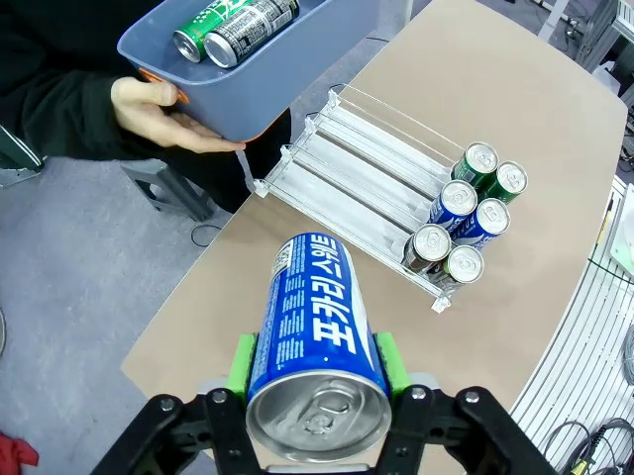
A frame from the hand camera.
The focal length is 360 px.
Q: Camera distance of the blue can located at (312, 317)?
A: 12.4 centimetres
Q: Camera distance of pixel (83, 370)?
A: 140.0 centimetres
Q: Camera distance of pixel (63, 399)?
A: 135.5 centimetres
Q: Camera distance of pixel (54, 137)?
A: 36.6 centimetres
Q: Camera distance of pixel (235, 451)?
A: 8.0 centimetres
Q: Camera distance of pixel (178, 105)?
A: 35.3 centimetres
